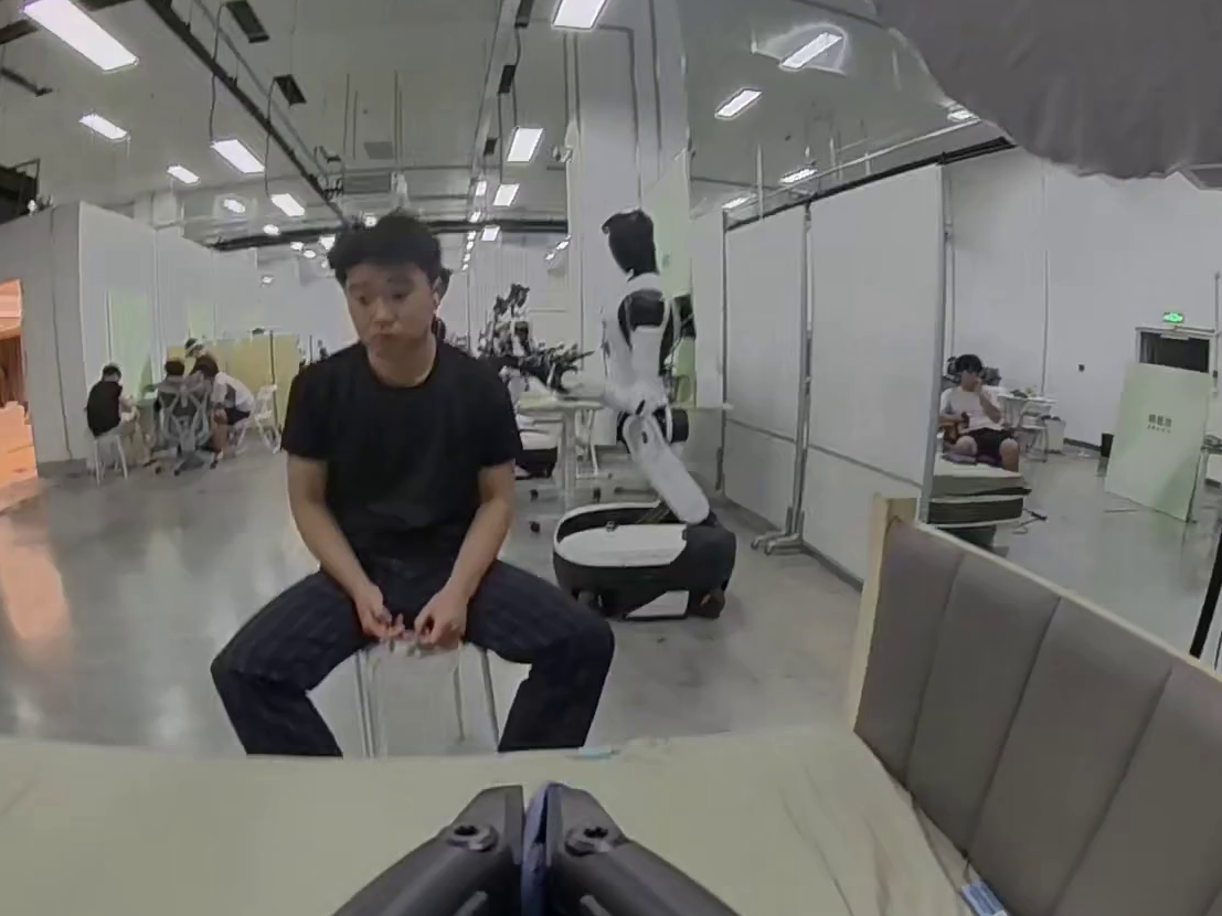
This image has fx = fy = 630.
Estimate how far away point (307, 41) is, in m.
4.762
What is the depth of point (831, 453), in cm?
276.1
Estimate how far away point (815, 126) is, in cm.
570.9
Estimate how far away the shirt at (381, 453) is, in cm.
131.9
